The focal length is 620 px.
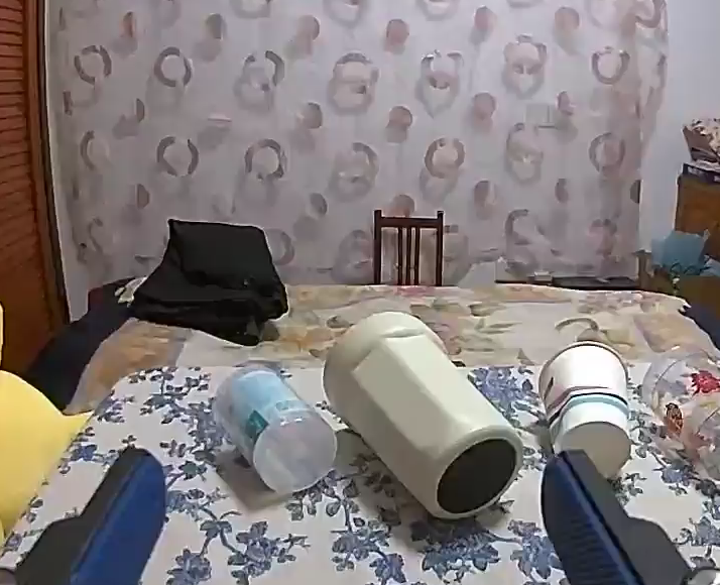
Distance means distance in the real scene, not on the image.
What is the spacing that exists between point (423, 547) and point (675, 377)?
228mm

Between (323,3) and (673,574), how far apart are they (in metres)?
2.184

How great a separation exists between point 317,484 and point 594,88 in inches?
82.27

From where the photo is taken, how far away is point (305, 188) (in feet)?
7.152

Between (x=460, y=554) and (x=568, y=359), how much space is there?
6.67 inches

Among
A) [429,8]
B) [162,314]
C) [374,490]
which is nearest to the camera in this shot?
[374,490]

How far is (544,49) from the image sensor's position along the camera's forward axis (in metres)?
2.034

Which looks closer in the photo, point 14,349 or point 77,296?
point 14,349

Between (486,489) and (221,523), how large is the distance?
0.158m

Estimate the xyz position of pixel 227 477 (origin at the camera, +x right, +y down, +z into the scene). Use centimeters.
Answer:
(-8.8, 12.2, 39.1)

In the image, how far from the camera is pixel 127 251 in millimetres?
2227

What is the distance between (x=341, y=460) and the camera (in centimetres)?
41.4

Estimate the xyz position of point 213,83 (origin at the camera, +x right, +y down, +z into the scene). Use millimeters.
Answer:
(-515, -737, 2055)

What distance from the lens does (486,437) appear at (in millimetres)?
328

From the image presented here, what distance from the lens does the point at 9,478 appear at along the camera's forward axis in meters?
0.582

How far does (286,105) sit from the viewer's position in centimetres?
209.2

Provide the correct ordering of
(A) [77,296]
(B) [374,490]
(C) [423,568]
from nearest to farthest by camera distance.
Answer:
(C) [423,568] < (B) [374,490] < (A) [77,296]

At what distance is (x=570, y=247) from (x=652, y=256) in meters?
0.337

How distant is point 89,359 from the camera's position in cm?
103.6

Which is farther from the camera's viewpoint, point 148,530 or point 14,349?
point 14,349

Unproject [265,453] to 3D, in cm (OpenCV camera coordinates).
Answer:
(-5.7, 9.7, 36.3)

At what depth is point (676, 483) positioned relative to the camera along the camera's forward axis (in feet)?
1.212

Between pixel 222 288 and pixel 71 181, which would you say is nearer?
pixel 222 288
